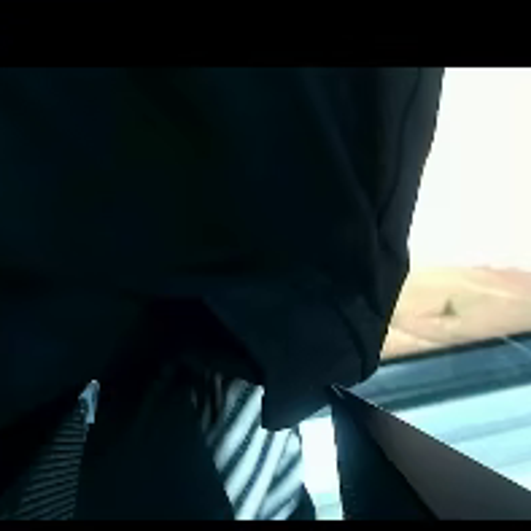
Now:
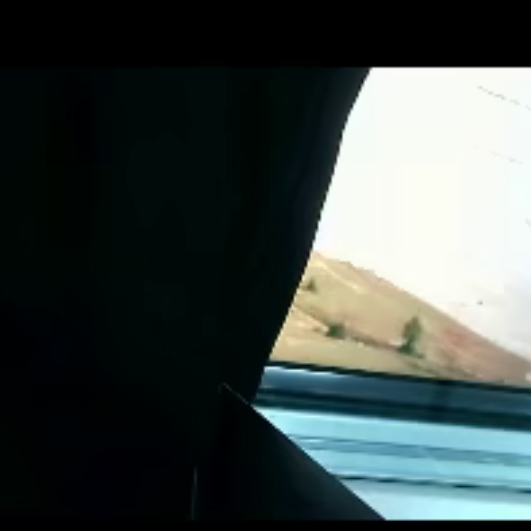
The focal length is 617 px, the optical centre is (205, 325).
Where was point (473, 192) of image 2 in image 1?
out of view
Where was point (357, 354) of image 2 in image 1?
[479, 324]
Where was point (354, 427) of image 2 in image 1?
[494, 406]
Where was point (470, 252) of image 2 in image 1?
out of view
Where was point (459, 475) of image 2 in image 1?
out of view
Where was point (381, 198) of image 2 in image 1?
[469, 130]
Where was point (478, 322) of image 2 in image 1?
out of view
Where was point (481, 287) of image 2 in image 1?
out of view
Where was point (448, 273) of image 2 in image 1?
out of view
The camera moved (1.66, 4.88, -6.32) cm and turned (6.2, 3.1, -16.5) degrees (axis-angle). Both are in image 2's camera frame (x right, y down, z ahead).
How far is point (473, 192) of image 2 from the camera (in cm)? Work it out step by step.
Match in image 1: out of view, so can't triangulate
Depth by eye ≈ 34.1 cm
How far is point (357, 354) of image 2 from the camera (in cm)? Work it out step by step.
Match in image 1: (479, 324)
Lens distortion: small
Corrected for the turn = (479, 324) rotated by (-6.2, -3.1, 16.5) degrees = (423, 462)
Shift in y = 462 − 354 = 108 px
Pixels from centre = 462 − 325 = 137 px
Depth = (focal length × move down − pixels from centre × move ahead) / shift = (617 × 4.88 − 137 × (-6.32)) / 108 = (3010.96 − (-865.84)) / 108 = 3876.8 / 108 = 35.9 cm
